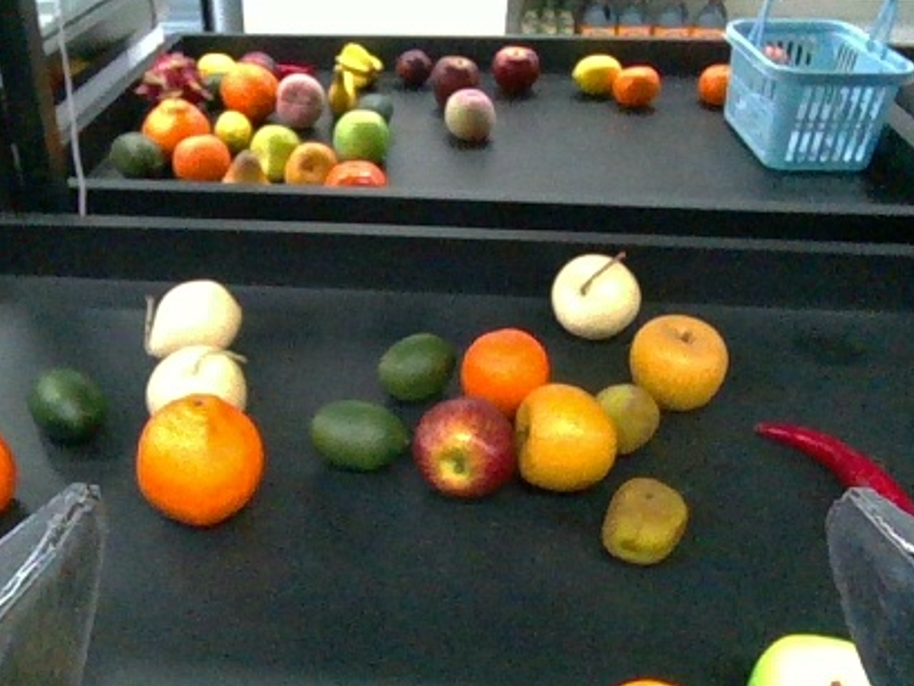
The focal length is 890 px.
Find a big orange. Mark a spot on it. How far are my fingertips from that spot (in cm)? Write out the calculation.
Where the fingertips would meet: at (456, 521), depth ≈ 10.0 cm
Big orange: at (175, 119), depth ≈ 130.4 cm
Ahead = object depth − fingertip depth = 130.4 − 10.0 = 120.4 cm
Right of the fingertips ≈ -31.8 cm
Down from the fingertips ≈ -32.0 cm
Straight-line distance = √(ahead² + right² + down²) = √(120.4² + (-31.8)² + (-32.0)²) = 128.6 cm
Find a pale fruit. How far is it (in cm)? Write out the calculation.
Pixel: (597, 289)
Edges: (553, 297), (640, 297)
Size in the image = 640 − 553 = 87 px
Physical size ≈ 8.6 cm
Distance = focal length × physical size / size in the image = 890 × 8.6 / 87 = 88.0 cm
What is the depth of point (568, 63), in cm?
174.9
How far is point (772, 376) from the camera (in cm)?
86.3
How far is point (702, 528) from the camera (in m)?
0.684
